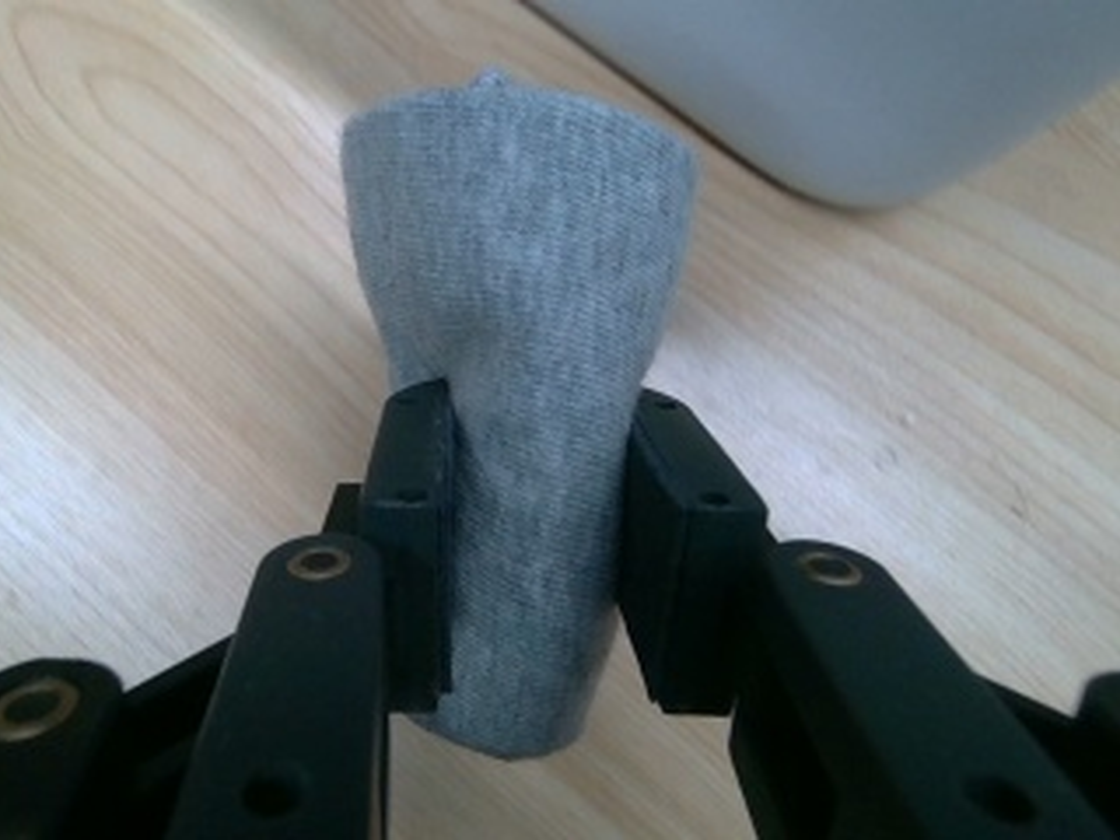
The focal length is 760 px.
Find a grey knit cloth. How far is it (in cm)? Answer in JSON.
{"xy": [516, 187], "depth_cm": 8.0}
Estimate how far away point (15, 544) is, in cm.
14.1
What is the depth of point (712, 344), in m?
0.155
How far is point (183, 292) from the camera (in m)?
0.151
